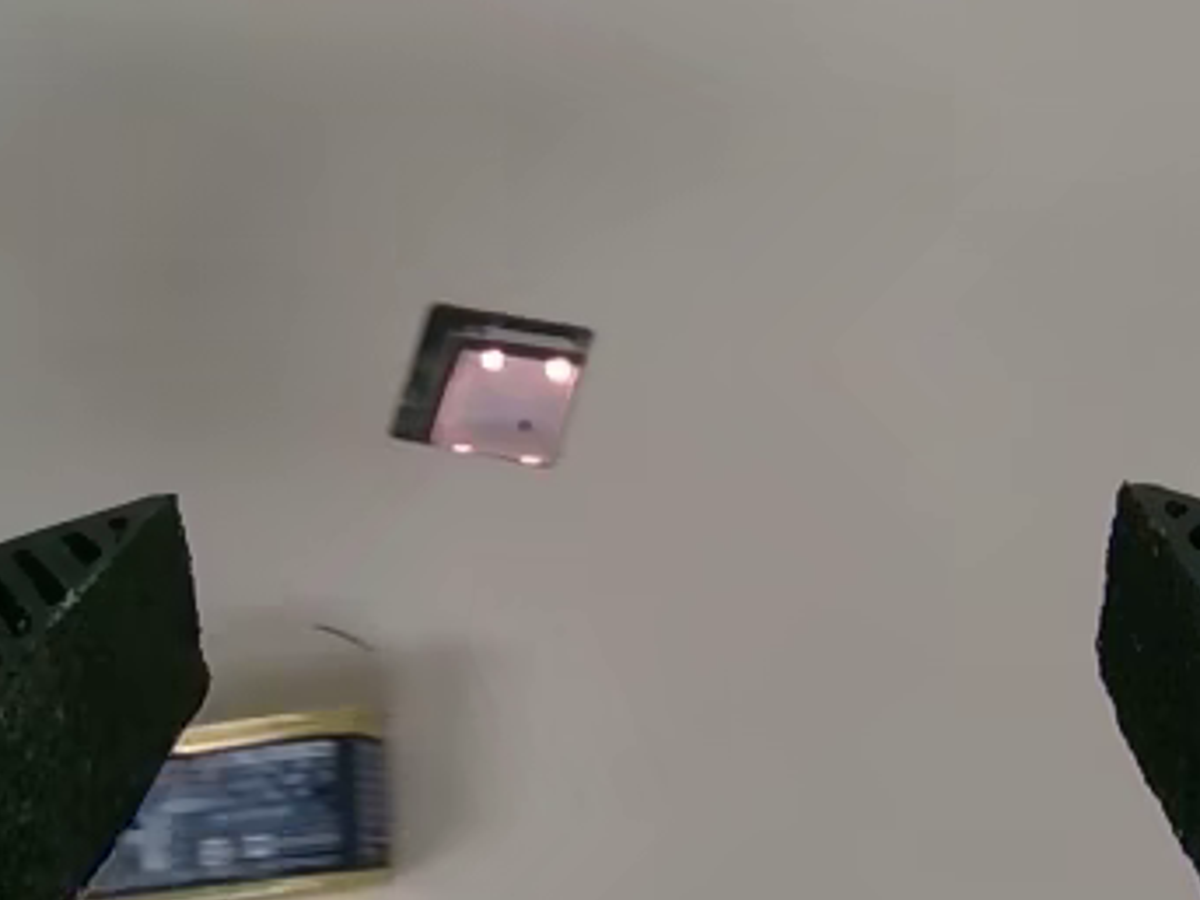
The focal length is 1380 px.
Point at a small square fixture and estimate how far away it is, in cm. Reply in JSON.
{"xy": [495, 376], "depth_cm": 47.1}
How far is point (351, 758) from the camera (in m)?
0.396
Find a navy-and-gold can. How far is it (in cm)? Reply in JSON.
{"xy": [260, 810], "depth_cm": 38.6}
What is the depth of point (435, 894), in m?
0.425
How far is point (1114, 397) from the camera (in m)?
0.435
